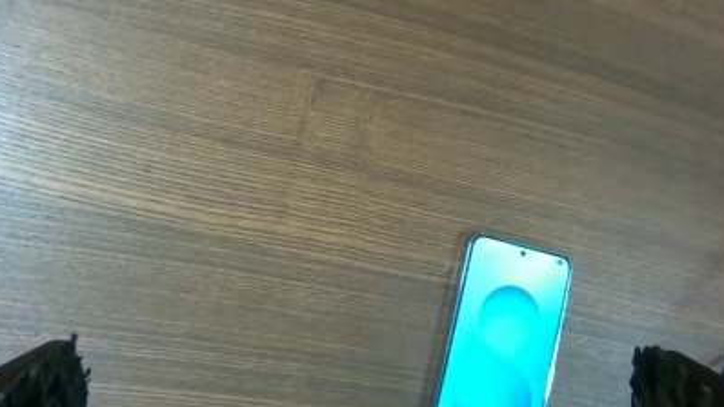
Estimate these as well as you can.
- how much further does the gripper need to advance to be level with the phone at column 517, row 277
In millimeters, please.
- 224 mm
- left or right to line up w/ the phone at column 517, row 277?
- Right
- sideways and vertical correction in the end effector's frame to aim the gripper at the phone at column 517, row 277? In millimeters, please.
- Right: 90 mm, then down: 145 mm
